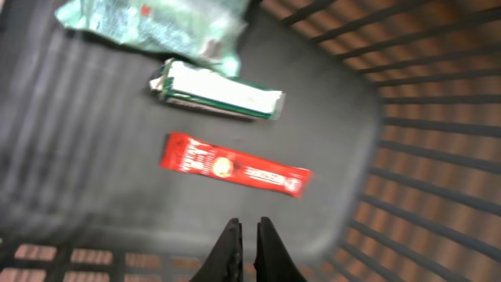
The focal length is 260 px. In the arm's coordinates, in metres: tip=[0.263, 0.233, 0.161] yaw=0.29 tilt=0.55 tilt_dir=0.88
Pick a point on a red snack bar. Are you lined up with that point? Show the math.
Red snack bar: pixel (192, 157)
Spot straight below the gripper: (177, 158)
Gap right in the picture ≈ 0.012 m
Gap up in the picture ≈ 0.001 m
Picture right, in the arm's axes = (cos(yaw), sin(yaw)) = (cos(0.29), sin(0.29)) = (0.958, 0.286)
Picture up, in the arm's axes = (-sin(yaw), cos(yaw)) = (-0.286, 0.958)
Move = gap right × picture right + gap up × picture up = 0.012 × (0.958, 0.286) + 0.001 × (-0.286, 0.958) = (0.011, 0.004) m
New position = tip + move = (0.263, 0.233) + (0.011, 0.004) = (0.274, 0.237) m
Length of the move = √(0.011² + 0.004²) = 0.012 m
Lined up (within 0.02 m)? 0.012 < 0.02, so yes
